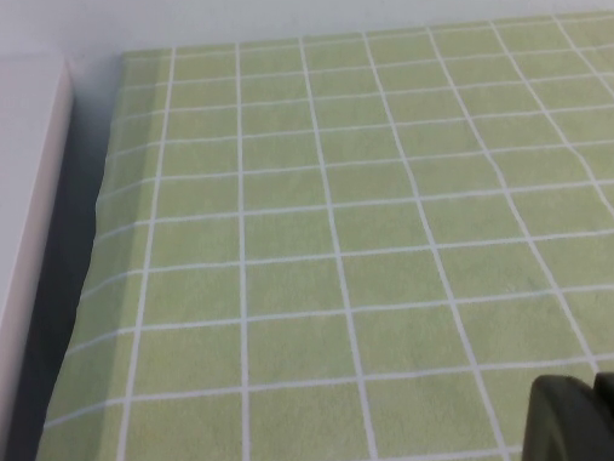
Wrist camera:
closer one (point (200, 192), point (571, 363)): point (571, 363)
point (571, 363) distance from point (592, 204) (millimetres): 126
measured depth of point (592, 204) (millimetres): 423
